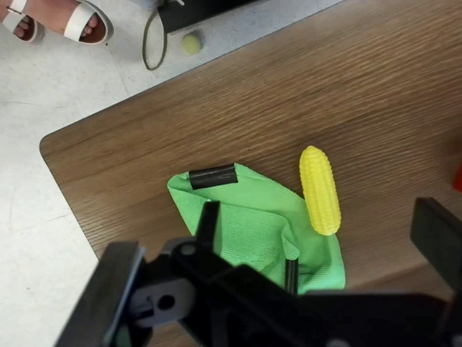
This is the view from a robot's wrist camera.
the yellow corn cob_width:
3.1 cm
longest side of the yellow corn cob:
9.1 cm
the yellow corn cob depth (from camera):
34.5 cm
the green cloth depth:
39.0 cm
